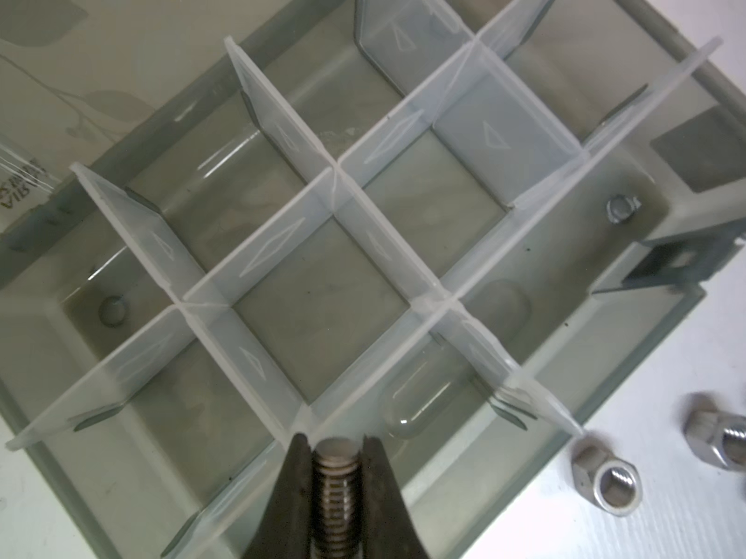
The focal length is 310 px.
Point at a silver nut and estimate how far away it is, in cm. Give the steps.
Location: (605, 478)
Endpoints: (594, 504), (619, 459)
Apparent size = √((619 − 594)² + (504 − 459)²) = 51 px
Physical size ≈ 2.3 cm
Distance from the camera = focal length × physical size / apparent size = 310 × 2.3 / 51 = 14.0 cm
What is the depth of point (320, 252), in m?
0.17
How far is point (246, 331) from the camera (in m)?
0.15
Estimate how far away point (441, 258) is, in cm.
16.6
